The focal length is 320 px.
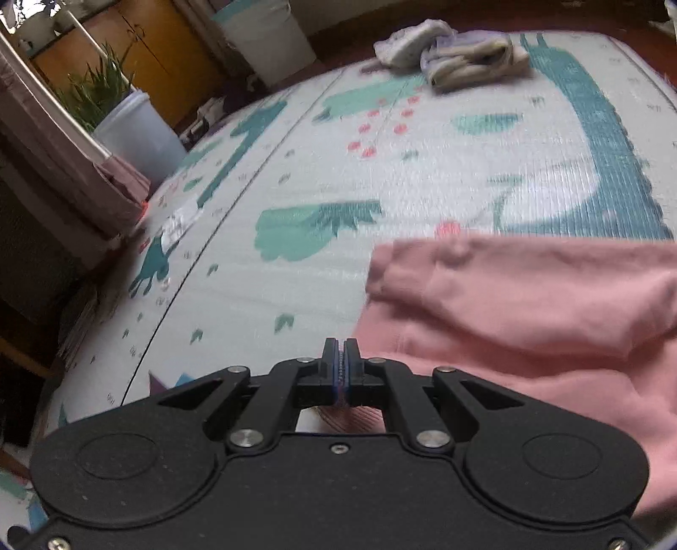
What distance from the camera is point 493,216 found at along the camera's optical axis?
0.896 feet

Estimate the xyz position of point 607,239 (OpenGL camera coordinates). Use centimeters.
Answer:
(20.5, 2.7, -17.5)

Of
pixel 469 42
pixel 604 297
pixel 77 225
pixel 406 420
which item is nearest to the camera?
pixel 406 420

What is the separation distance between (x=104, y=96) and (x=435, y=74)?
131.6 cm

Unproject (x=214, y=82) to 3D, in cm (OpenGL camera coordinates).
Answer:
(-69.9, 106.9, -141.4)

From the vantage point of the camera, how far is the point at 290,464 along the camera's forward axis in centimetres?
5.5

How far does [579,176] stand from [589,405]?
0.236 m

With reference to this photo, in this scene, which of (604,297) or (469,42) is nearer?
(604,297)

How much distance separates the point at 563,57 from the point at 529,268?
53.5 cm

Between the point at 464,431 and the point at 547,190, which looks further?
the point at 547,190

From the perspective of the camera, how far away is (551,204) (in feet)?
0.807

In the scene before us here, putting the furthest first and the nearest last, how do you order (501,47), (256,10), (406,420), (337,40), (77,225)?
(337,40)
(256,10)
(77,225)
(501,47)
(406,420)

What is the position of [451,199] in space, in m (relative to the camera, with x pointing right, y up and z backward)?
(0.117, 0.079, -0.311)

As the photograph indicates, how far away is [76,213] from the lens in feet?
2.002

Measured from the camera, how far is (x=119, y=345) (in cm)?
48.2

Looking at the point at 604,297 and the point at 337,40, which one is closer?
the point at 604,297

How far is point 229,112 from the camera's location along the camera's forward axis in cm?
121.9

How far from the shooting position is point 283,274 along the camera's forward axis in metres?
0.365

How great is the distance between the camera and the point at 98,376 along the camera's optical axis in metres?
0.469

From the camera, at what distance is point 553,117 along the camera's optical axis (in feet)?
1.010

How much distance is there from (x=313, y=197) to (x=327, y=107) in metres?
0.349

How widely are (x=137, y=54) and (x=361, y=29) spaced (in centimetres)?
112.4

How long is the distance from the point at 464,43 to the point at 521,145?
30.8cm
